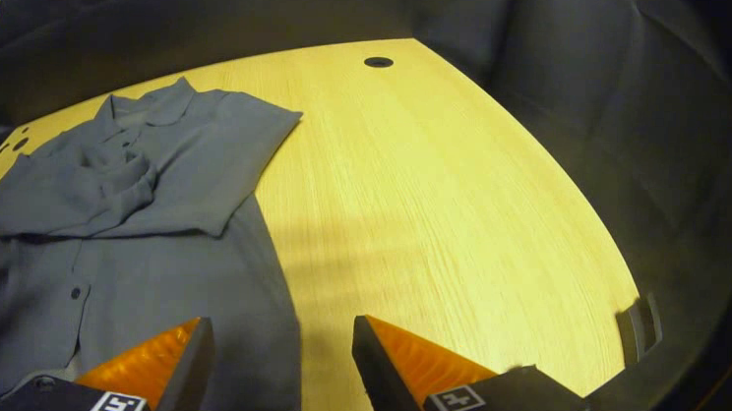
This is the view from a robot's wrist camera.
Camera-to-table at (448, 203) range?
31.3 centimeters
From this vantage point, how far off is the point at (180, 173)?
31.2 centimeters
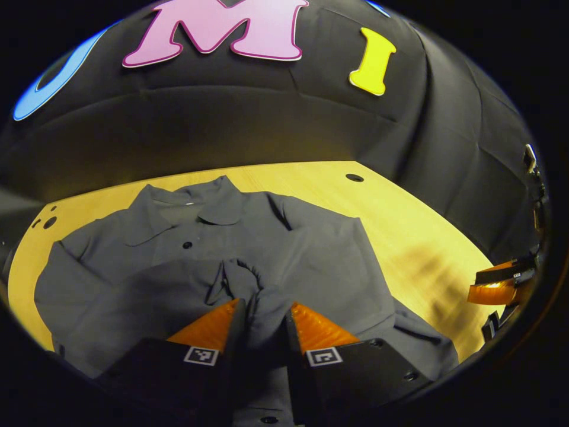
Camera-to-wooden table at (418, 236) range?
32.9 centimeters
From this vantage point, how far off is the grey button-up shirt at (313, 249)?
25.3 centimeters
